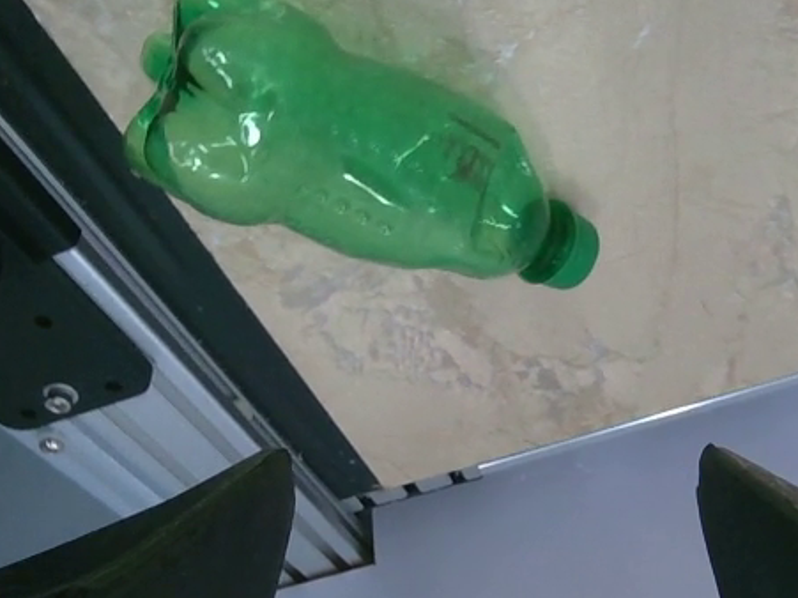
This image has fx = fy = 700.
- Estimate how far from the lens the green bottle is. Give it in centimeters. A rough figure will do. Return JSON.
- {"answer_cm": 17}
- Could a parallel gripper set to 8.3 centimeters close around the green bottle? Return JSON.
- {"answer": true}
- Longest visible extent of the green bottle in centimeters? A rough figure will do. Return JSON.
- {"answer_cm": 16}
